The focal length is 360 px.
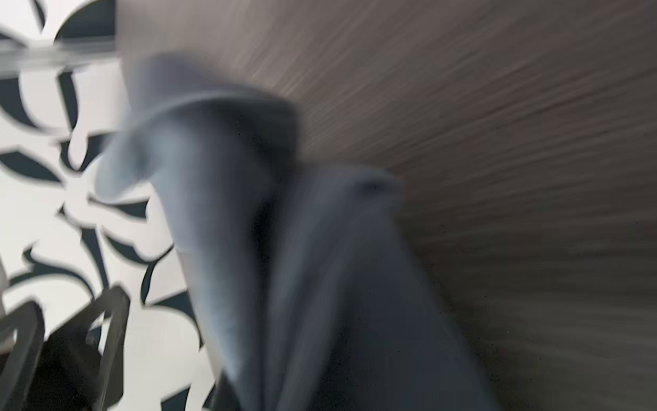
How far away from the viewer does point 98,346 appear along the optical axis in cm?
23.0

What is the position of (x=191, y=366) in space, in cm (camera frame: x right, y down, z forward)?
(-27.4, 29.5, 69.2)

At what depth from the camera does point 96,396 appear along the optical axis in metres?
0.219

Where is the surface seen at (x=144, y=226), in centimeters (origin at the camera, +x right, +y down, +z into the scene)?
(-36.7, 3.8, 67.0)

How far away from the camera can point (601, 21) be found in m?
0.081

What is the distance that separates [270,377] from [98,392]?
0.212 meters

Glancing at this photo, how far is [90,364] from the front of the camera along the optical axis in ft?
0.737

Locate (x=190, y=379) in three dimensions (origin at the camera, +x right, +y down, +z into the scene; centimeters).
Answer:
(-27.5, 31.7, 68.9)

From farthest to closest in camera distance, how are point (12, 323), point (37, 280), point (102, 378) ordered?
point (37, 280), point (102, 378), point (12, 323)

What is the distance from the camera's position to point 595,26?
0.269 feet

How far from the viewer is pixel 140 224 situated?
26.24 inches

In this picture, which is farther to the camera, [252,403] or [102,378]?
[102,378]

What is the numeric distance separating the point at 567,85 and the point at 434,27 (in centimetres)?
4.0

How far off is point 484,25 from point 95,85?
761 mm

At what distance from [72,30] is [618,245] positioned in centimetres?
77.5

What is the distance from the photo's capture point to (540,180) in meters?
0.100

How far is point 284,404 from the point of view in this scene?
76 mm

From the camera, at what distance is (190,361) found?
2.271 ft

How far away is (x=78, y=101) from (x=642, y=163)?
0.792 metres

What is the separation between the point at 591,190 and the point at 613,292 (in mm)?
24

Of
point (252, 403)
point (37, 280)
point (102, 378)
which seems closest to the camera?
point (252, 403)

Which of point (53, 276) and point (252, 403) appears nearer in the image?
point (252, 403)

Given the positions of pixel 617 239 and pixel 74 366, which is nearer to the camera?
pixel 617 239
